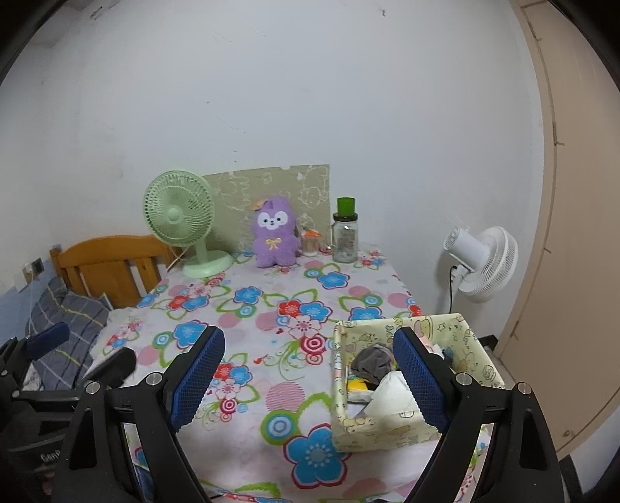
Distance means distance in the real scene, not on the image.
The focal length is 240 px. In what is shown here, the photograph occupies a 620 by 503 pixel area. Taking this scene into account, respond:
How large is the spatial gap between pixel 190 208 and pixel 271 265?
288 mm

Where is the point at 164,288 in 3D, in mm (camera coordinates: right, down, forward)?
(-423, 70, 608)

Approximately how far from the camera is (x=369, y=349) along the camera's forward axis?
294 mm

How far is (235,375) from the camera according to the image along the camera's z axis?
346mm

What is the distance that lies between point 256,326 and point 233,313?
7.3 centimetres

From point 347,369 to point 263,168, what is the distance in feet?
2.098

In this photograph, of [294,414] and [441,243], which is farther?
[441,243]

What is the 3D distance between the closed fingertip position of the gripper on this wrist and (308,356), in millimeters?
279

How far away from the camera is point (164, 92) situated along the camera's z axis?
0.555m

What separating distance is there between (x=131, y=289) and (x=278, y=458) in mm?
994

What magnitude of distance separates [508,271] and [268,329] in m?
0.716

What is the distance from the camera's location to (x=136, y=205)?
2.382 feet

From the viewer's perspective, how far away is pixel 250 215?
0.780m

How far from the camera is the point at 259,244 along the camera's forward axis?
69.2cm

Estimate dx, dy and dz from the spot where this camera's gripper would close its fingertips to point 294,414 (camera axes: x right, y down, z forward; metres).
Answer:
(-0.020, 0.170, 0.152)

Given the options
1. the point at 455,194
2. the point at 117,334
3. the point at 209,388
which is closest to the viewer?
the point at 209,388

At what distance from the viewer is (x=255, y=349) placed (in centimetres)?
40.4

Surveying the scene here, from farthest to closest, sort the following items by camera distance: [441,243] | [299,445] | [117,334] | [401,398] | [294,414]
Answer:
[441,243]
[117,334]
[294,414]
[299,445]
[401,398]

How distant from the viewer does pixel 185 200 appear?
0.529 metres

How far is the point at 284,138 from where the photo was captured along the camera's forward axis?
26.51 inches

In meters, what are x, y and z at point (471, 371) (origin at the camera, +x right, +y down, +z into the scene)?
(0.215, 0.140, 0.237)

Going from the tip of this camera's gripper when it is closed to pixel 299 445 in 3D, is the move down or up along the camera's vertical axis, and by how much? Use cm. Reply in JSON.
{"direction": "down", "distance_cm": 19.0}

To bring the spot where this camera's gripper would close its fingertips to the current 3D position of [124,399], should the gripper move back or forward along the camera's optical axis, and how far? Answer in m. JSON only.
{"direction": "back", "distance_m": 0.075}

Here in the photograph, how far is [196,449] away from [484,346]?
1.568 m

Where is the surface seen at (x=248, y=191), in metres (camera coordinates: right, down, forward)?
(-0.195, -0.243, 0.745)

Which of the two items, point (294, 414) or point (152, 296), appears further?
point (152, 296)

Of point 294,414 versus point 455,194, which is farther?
point 455,194
